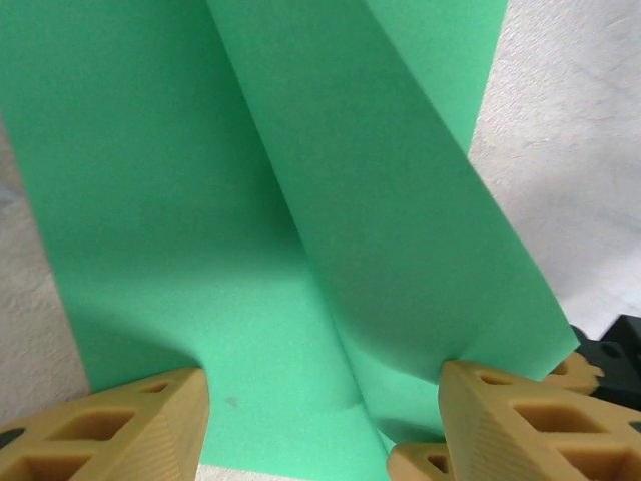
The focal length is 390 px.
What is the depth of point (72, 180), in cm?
6.2
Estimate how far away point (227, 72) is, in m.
0.07
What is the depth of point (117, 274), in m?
0.07
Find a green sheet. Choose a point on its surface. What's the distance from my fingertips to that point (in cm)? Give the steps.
Where the fingertips would meet: pixel (319, 380), depth ≈ 9.4 cm
Green sheet: pixel (322, 340), depth ≈ 10.7 cm
Forward = object depth − fingertip depth = 10.7 − 9.4 = 1.3 cm
Right of the fingertips ≈ 0.1 cm
Down from the fingertips ≈ -0.6 cm
Distance = √(forward² + right² + down²) = √(1.3² + 0.1² + (-0.6)²) = 1.4 cm
